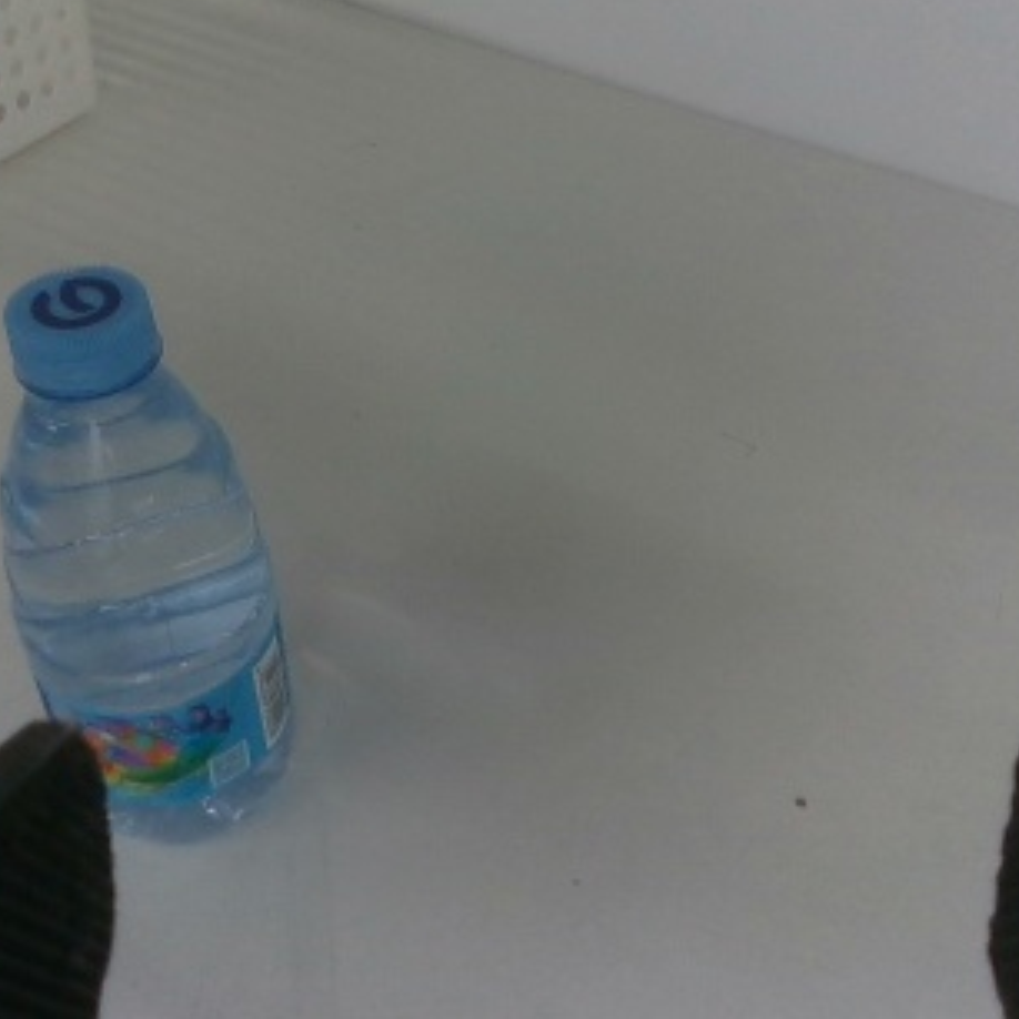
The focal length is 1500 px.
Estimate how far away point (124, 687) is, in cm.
36.3
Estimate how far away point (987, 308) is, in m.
0.609
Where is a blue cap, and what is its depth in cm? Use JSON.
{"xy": [88, 347], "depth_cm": 31.4}
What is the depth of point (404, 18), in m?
0.823
